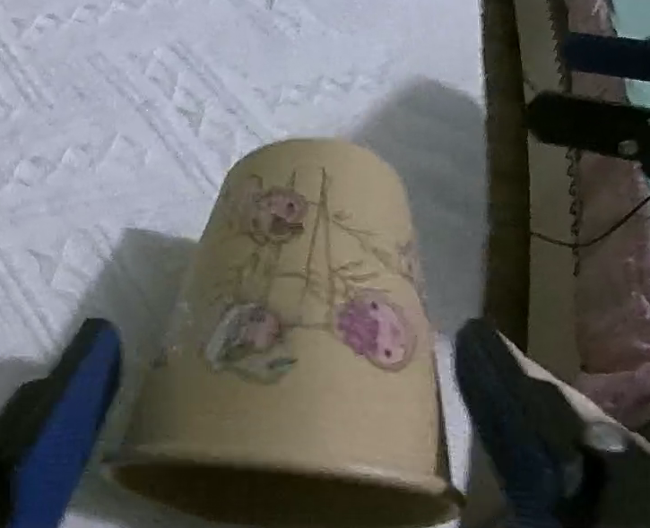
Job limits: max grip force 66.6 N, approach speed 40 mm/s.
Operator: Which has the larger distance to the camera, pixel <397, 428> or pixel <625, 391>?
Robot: pixel <625, 391>
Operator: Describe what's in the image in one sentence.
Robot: A tan cup with a pink floral design sits upside down or tilted on a white patterned cloth, between two dark blue-and-black gripper fingers.
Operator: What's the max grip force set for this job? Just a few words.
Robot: 66.6 N
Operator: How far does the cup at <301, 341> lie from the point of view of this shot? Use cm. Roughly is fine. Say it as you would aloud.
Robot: nine centimetres
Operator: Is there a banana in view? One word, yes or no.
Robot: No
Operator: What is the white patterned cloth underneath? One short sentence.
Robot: The white patterned cloth is under the tan cup.
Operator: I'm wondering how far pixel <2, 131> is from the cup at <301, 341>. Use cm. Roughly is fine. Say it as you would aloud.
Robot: fourteen centimetres
